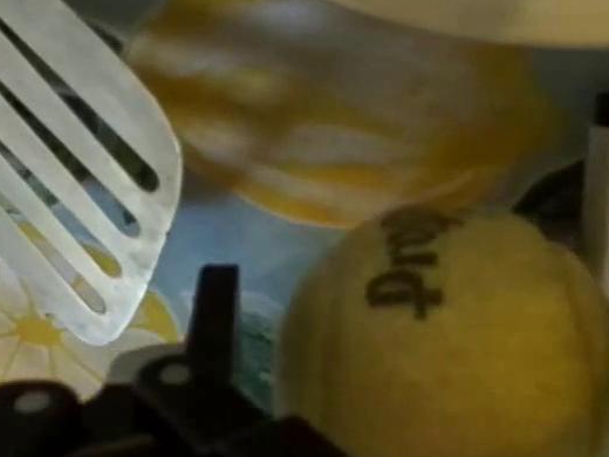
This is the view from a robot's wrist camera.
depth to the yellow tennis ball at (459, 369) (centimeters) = 14.1
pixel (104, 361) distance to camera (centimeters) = 22.7
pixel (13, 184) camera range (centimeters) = 18.2
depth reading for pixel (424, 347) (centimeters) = 14.3
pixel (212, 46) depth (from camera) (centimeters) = 17.8
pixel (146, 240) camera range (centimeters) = 17.1
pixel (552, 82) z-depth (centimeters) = 17.6
